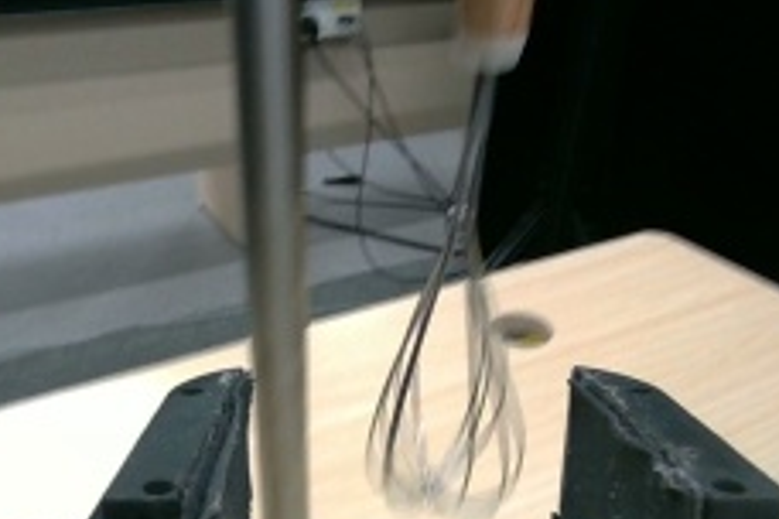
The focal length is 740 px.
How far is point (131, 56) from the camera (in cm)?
153.3
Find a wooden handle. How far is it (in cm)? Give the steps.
Position in the image: (486, 46)
Edge pixels: (459, 17), (531, 17)
Span in pixels = 531 - 459 = 72 px
True span ~ 1.5 cm
Depth = focal length * true span / span in pixels = 740 * 1.5 / 72 = 15.4 cm
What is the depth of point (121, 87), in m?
1.558
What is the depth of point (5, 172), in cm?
153.7
